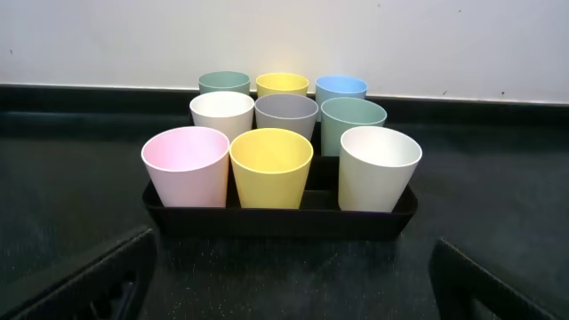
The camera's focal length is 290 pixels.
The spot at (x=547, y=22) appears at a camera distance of 43.3 cm.
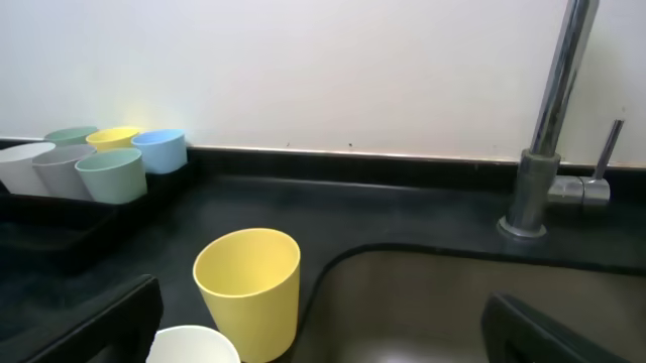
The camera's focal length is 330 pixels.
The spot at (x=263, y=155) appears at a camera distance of 53.5 cm.
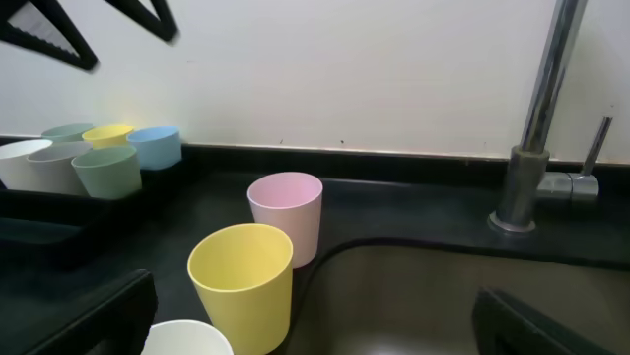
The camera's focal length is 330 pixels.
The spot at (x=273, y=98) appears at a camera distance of 50.2 cm.
